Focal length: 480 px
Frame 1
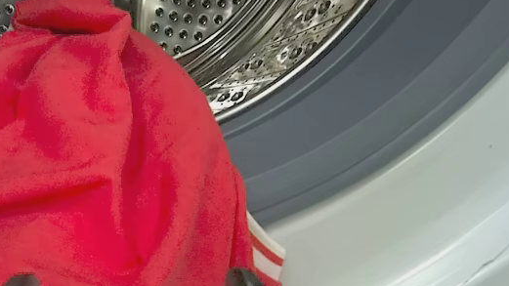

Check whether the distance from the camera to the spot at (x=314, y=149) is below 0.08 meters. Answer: No.
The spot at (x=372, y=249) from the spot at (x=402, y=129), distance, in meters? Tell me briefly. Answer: Just about 0.063 meters.
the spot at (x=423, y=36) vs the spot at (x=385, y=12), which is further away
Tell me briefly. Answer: It would be the spot at (x=385, y=12).
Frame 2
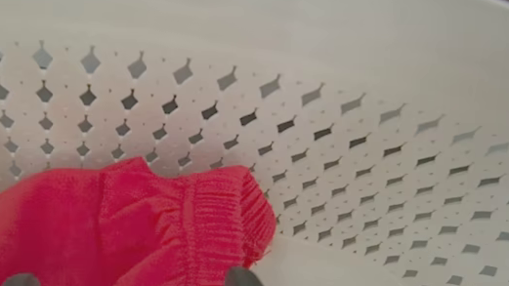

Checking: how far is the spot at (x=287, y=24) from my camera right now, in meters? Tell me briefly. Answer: Around 0.131 meters.
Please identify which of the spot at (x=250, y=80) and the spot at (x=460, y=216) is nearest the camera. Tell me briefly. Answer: The spot at (x=250, y=80) is closer.
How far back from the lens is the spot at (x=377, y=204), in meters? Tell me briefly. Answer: It's about 0.201 meters away.
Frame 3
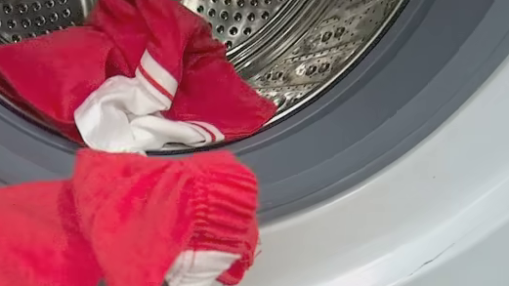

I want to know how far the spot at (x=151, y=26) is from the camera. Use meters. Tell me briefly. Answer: Close to 0.321 meters.
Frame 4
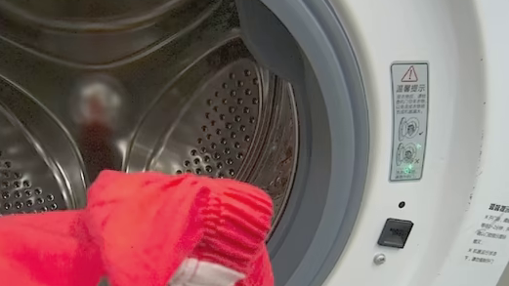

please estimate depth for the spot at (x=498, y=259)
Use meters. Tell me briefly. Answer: Looks like 0.401 meters.
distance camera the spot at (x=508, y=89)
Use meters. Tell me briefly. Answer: Somewhere near 0.353 meters.
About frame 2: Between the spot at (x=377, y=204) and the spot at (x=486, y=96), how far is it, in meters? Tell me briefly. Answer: roughly 0.064 meters
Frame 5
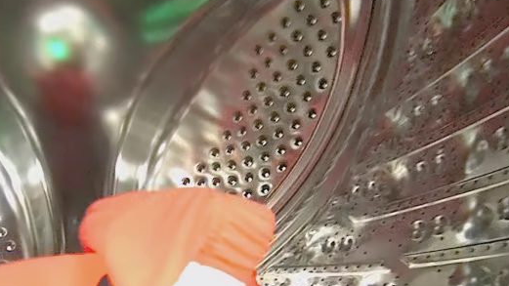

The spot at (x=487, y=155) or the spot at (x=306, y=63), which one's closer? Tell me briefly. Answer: Going with the spot at (x=487, y=155).
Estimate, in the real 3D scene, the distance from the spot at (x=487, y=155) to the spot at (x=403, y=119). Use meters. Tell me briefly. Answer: Roughly 0.077 meters.
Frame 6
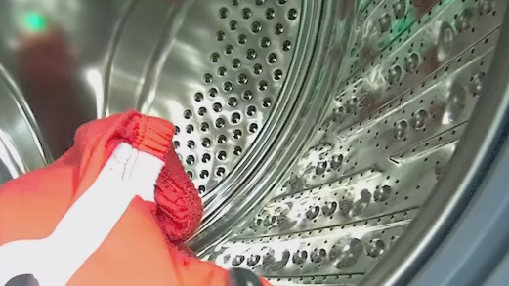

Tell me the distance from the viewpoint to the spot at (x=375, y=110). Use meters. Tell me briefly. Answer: I'd say 0.409 meters.
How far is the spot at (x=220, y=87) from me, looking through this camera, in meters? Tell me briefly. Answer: 0.452 meters or so.
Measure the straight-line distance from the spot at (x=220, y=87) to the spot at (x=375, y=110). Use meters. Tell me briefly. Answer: About 0.133 meters.
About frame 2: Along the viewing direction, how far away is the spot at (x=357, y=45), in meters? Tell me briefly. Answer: Maybe 0.138 meters.
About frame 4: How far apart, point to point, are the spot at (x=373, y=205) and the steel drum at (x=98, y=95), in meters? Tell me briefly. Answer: That's roughly 0.380 meters.
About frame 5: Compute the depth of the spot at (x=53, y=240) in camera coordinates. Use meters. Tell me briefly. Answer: It's 0.376 meters away.
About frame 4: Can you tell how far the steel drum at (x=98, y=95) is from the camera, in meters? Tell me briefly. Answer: Depth: 0.602 meters.
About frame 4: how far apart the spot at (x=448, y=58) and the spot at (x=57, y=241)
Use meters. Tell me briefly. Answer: Roughly 0.307 meters.
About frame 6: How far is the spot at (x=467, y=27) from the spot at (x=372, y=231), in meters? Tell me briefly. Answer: Just about 0.145 meters.
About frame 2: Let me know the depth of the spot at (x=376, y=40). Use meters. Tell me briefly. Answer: Roughly 0.137 meters.
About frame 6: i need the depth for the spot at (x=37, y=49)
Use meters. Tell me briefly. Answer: It's roughly 0.357 meters from the lens.
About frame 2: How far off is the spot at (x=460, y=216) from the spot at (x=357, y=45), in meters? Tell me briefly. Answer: The distance is about 0.092 meters.
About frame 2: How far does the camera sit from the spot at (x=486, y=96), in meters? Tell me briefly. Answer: Depth: 0.152 meters.
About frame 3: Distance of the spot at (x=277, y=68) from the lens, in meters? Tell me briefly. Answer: About 0.605 meters.
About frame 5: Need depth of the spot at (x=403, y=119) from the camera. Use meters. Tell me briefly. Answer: I'd say 0.404 meters.
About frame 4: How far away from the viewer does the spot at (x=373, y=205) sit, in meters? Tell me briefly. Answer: The camera is 0.371 meters from the spot at (x=373, y=205).
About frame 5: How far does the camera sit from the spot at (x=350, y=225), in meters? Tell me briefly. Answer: That's 0.415 meters.
